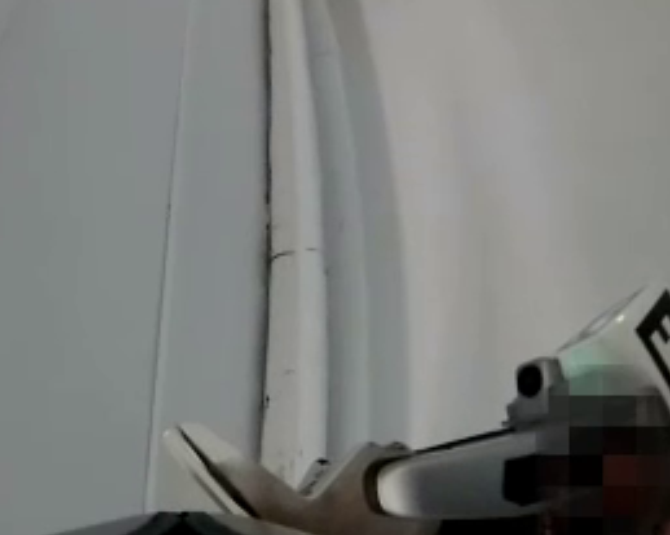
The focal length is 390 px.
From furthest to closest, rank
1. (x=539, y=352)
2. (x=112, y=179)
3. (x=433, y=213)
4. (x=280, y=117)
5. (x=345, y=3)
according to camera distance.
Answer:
(x=345, y=3) → (x=433, y=213) → (x=539, y=352) → (x=280, y=117) → (x=112, y=179)

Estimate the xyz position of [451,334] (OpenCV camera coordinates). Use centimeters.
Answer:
(30.0, 16.4, 103.7)

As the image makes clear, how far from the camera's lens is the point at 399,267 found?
1140 millimetres

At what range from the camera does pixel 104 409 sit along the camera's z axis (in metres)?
0.340

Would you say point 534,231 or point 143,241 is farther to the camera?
point 534,231

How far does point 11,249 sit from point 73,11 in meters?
0.344

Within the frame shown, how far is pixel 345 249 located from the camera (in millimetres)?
896

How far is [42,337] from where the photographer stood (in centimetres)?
29.0

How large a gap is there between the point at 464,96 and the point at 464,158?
0.222 metres

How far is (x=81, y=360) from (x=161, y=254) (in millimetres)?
183

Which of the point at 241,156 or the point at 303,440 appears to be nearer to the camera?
the point at 303,440

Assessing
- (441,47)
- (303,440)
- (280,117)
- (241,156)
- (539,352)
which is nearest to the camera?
(303,440)

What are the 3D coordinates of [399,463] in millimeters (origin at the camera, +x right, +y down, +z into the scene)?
(29, 76, 150)

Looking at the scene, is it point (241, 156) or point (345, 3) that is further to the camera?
point (345, 3)

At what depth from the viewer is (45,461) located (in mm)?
262

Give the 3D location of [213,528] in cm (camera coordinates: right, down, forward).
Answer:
(-2.5, 6.2, 7.7)

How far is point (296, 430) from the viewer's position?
1.851 feet

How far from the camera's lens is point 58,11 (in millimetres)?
370

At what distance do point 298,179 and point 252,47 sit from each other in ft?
1.246

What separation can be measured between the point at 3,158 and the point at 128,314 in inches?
8.54

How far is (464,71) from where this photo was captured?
4.193 feet

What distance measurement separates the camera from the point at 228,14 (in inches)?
31.11

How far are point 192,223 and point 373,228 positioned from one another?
0.685 meters
